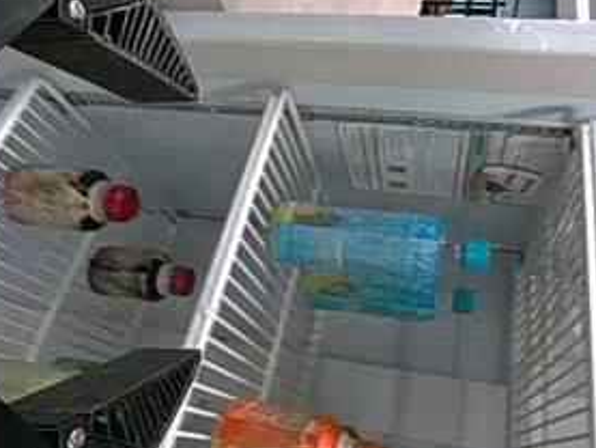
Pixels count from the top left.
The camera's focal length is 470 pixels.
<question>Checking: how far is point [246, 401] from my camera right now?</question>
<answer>Roughly 40.3 cm.</answer>
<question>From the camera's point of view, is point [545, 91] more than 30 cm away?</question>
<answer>yes</answer>
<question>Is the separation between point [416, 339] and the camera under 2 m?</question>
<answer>yes</answer>
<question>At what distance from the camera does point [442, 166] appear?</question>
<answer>Its depth is about 51.3 cm.</answer>
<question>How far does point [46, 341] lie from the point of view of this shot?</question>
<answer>Depth: 58.3 cm.</answer>
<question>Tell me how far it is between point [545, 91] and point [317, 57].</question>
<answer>Close to 20.5 cm.</answer>
